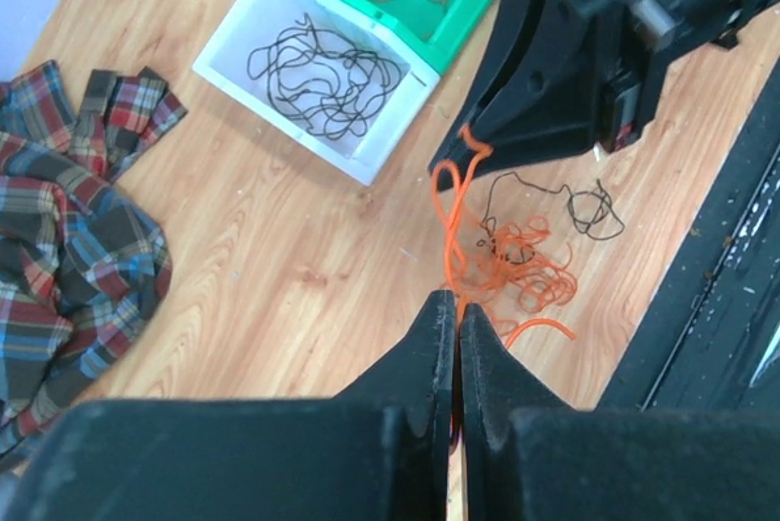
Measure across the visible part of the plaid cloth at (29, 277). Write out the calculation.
Real size ~ 41.6 cm
Edge pixels: (12, 466), (49, 62)
Size in pixels = sqrt((49 - 12)**2 + (466 - 62)**2) = 406 px
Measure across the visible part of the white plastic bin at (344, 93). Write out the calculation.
Real size ~ 18.6 cm
Edge pixels: (231, 10), (406, 128)
Size in pixels = sqrt((406 - 231)**2 + (128 - 10)**2) = 211 px
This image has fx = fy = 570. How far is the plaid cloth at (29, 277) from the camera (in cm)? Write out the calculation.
Distance = focal length * real size / size in pixels = 570 * 41.6 / 406 = 58.4 cm
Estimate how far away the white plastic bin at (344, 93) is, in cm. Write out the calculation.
Distance = focal length * real size / size in pixels = 570 * 18.6 / 211 = 50.2 cm
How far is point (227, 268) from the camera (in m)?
0.557
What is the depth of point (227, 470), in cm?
3.2
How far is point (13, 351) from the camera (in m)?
0.523
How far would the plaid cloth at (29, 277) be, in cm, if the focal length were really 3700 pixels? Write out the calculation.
Distance = focal length * real size / size in pixels = 3700 * 41.6 / 406 = 379.1 cm
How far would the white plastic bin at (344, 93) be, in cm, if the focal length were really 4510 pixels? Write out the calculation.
Distance = focal length * real size / size in pixels = 4510 * 18.6 / 211 = 397.6 cm
